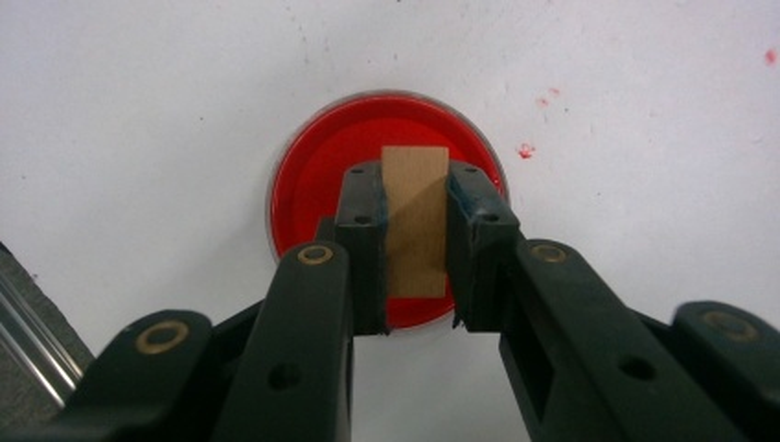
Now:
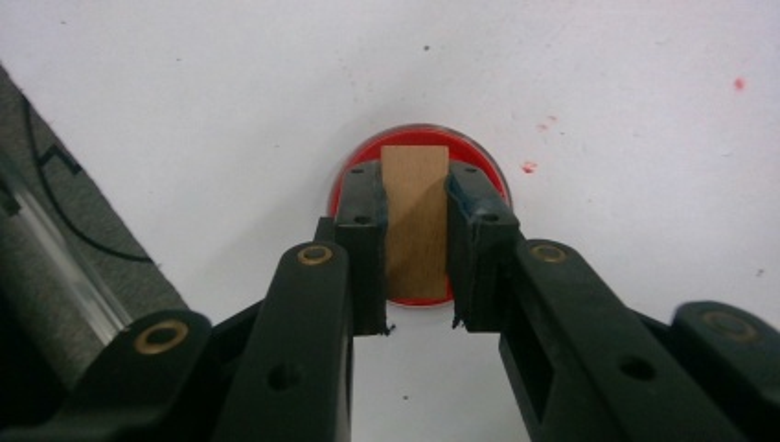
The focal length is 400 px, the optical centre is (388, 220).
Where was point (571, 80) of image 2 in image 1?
[576, 44]
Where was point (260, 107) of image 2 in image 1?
[180, 66]
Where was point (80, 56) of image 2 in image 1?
out of view
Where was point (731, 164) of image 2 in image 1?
[762, 152]
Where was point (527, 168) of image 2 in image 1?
[524, 152]
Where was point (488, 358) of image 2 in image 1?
[475, 392]
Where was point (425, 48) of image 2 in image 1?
[398, 1]
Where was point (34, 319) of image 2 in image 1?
out of view
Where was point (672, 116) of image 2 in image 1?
[694, 93]
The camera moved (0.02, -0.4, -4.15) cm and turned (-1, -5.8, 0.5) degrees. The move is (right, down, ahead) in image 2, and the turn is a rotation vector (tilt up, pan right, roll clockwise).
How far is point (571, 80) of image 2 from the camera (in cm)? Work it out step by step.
Match in image 1: (576, 44)
Lens distortion: small
Without the rotation = (576, 44) rotated by (1, 5.8, -0.5) degrees = (628, 24)
Parallax in x = 628 - 571 = 57 px
Pixels from centre = 628 - 388 = 240 px
Depth = (focal length * move right - pixels from centre * move ahead) / parallax = (400 * 0.02 - 240 * (-4.15)) / 57 = (8 - (-996)) / 57 = 1004 / 57 = 17.6 cm
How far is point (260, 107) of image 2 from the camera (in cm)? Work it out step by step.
Match in image 1: (180, 66)
Lens distortion: small
Without the rotation = (180, 66) rotated by (1, 5.8, -0.5) degrees = (227, 67)
Parallax in y = 67 - 107 = -40 px
Pixels from centre = 67 - 220 = -153 px
Depth = (focal length * move down - pixels from centre * move ahead) / parallax = (400 * (-0.4) - (-153) * (-4.15)) / (-40) = (-160 - 634.95) / (-40) = -794.95 / (-40) = 19.9 cm
